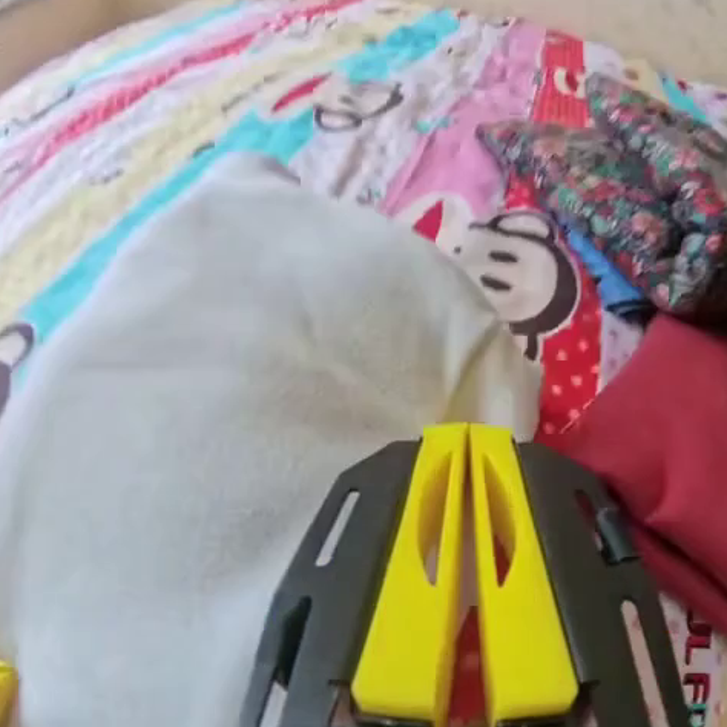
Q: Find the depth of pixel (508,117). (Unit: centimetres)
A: Around 53.0 cm.
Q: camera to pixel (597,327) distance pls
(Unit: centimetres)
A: Maybe 28.2 cm.
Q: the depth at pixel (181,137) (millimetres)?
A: About 466 mm from the camera.
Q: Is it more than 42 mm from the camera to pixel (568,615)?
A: Yes.
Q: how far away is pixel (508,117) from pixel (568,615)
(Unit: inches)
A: About 24.8 in.
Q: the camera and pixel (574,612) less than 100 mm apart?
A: Yes.
